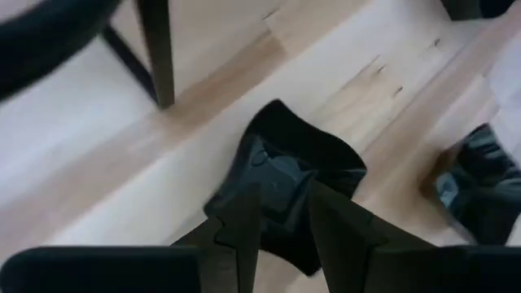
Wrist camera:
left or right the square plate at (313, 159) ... Right
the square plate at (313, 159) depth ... 17 centimetres
